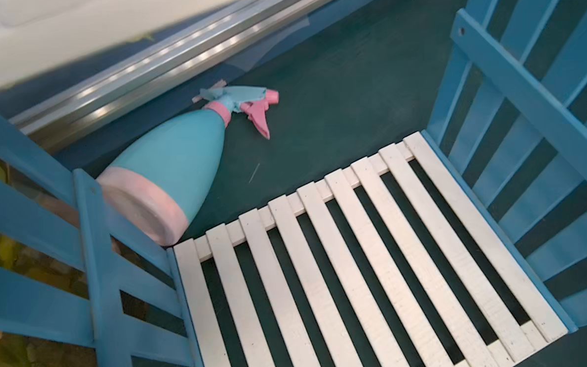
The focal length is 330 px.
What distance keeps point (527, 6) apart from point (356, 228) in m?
0.195

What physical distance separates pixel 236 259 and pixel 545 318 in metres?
0.254

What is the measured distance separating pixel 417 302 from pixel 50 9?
27.7 cm

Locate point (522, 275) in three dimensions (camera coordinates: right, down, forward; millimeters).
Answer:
(188, 71, 258)

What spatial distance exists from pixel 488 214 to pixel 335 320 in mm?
157

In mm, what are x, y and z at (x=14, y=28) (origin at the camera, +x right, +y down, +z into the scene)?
(-51, -27, 65)

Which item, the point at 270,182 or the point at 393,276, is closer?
the point at 393,276

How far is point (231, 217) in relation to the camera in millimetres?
331

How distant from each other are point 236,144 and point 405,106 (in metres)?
0.190

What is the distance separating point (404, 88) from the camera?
0.369 meters

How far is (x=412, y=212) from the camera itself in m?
0.306

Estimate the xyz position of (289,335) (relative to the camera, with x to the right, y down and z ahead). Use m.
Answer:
(-0.002, 0.114, 0.271)

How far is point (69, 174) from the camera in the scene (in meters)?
0.207

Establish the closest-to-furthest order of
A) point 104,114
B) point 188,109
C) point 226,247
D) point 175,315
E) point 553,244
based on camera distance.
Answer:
point 553,244, point 175,315, point 226,247, point 104,114, point 188,109

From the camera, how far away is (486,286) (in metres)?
0.263

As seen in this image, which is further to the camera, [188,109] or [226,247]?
[188,109]

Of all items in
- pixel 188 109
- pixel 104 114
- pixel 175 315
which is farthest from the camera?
pixel 188 109

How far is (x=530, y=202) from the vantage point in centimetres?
23.2

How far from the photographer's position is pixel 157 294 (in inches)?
9.76

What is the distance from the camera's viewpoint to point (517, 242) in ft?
0.935

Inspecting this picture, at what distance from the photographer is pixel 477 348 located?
0.246m

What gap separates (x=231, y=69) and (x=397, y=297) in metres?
0.298
